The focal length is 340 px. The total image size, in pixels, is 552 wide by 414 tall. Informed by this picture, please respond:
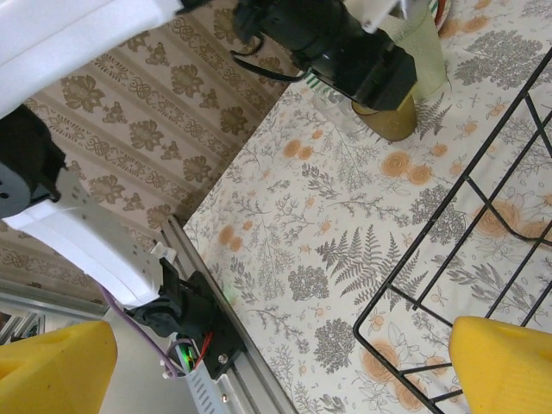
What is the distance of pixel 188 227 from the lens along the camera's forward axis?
73.1cm

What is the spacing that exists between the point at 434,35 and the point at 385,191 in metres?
0.203

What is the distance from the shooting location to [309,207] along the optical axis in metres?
0.530

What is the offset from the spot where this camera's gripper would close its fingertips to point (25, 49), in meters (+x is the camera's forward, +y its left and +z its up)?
(0.134, 0.174, 0.143)

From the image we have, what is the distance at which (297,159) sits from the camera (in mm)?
600

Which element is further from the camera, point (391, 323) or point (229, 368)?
point (229, 368)

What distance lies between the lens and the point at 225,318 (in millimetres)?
526

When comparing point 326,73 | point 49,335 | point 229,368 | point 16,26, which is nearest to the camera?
point 49,335

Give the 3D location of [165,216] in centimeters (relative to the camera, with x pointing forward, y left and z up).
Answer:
(79.7, 26.8, -2.4)

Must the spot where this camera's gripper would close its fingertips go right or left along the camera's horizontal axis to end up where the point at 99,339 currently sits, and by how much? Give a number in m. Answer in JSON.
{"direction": "left", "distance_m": 0.048}

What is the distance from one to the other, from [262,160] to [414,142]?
0.300 meters

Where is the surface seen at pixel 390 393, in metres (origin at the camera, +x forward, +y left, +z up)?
(0.341, -0.114, -0.191)

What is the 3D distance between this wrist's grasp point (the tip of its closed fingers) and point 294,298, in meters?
0.389

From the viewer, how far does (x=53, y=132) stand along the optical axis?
0.613 m

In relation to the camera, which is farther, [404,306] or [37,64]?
[404,306]

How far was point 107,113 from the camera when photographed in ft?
2.114

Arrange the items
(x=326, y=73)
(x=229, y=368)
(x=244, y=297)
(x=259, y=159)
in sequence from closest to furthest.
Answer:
(x=326, y=73), (x=229, y=368), (x=244, y=297), (x=259, y=159)

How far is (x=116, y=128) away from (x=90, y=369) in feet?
2.204

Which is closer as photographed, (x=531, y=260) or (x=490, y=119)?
(x=531, y=260)

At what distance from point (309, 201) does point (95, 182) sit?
451 millimetres

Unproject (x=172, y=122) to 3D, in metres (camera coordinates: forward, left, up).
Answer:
(0.714, 0.224, 0.180)

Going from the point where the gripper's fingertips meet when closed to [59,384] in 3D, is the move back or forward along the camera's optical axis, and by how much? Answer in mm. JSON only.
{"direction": "back", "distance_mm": 21}

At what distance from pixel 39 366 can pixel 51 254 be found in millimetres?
762

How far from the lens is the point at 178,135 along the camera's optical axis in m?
0.732

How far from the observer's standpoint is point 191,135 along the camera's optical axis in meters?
0.747

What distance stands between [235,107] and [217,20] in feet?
0.586

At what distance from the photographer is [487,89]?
42.4cm
